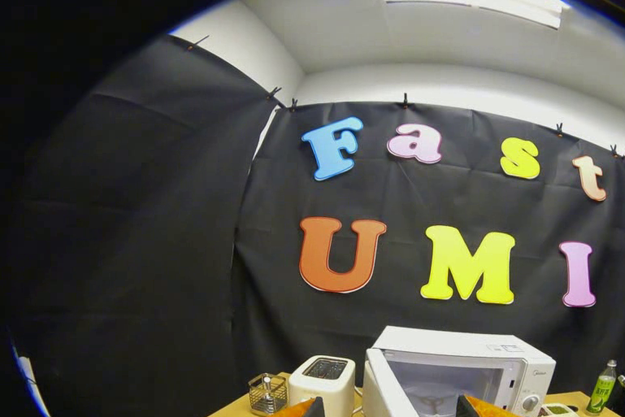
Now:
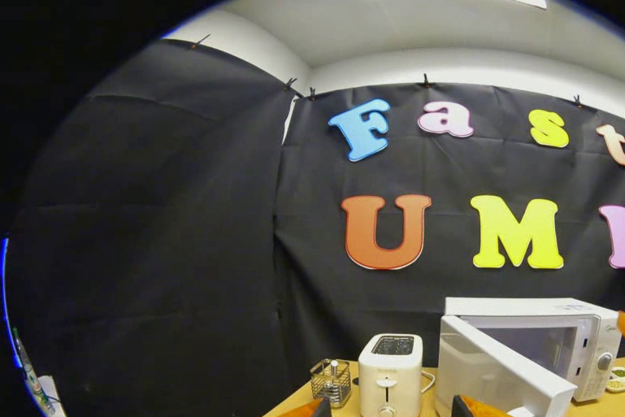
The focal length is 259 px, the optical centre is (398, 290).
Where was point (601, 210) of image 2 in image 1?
[562, 246]
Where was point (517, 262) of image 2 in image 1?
[465, 295]
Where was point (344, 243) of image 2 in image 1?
[298, 262]
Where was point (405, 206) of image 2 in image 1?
[361, 230]
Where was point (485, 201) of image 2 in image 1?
[441, 231]
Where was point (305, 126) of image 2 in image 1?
[280, 139]
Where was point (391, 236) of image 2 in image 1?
[343, 260]
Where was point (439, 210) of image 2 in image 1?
[393, 238]
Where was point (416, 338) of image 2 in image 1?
[349, 363]
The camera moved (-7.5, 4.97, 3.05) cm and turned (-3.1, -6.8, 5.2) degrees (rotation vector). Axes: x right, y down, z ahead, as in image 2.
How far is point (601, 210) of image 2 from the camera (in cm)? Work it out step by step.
In image 1: (562, 246)
Lens distortion: too large to triangulate
Depth by eye ≈ 72.7 cm
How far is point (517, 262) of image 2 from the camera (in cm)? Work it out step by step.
In image 1: (465, 295)
Lens distortion: too large to triangulate
Depth by eye ≈ 81.1 cm
